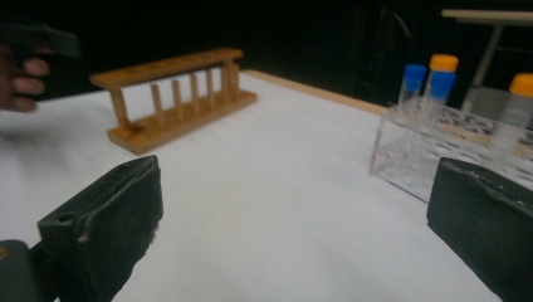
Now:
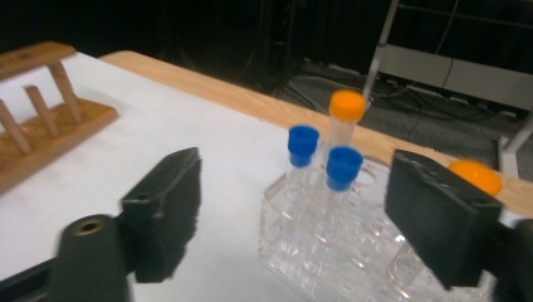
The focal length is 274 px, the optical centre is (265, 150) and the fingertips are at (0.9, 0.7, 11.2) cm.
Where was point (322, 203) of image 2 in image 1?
[430, 113]
